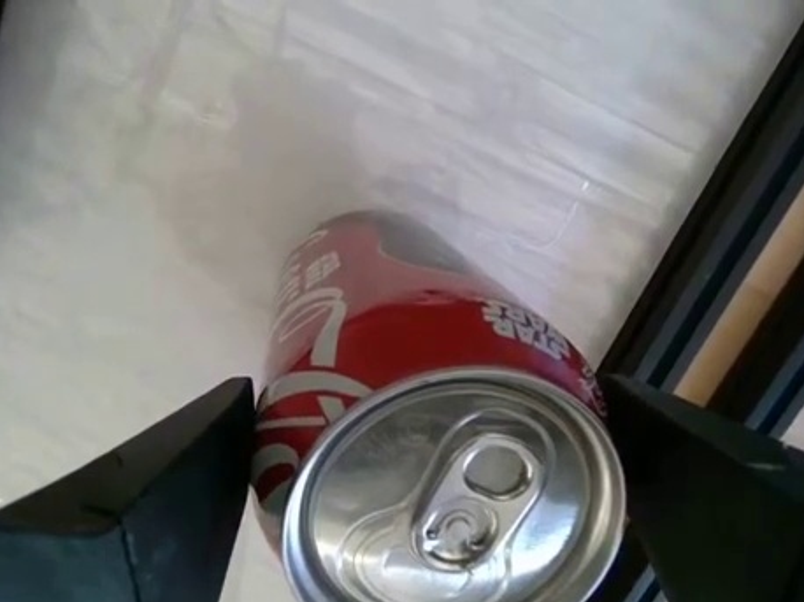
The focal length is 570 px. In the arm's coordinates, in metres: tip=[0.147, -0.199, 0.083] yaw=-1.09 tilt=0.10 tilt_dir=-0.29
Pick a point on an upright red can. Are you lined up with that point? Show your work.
Upright red can: at (423, 422)
Where the gripper would land: (432, 411)
Gap right in the image ≈ -0.006 m
Gap up in the image ≈ 0.009 m
Image right, in the arm's axes = (cos(yaw), sin(yaw)) = (cos(-1.09), sin(-1.09)) = (0.462, -0.887)
Image up, in the arm's axes = (-sin(yaw), cos(yaw)) = (0.887, 0.462)
Move = gap right × image right + gap up × image up = -0.006 × (0.462, -0.887) + 0.009 × (0.887, 0.462) = (0.005, 0.009) m
New position = tip + move = (0.147, -0.199) + (0.005, 0.009) = (0.152, -0.190) m
Length of the move = √(0.005² + 0.009²) = 0.010 m
Lined up (within 0.02 m)? 0.010 < 0.02, so yes
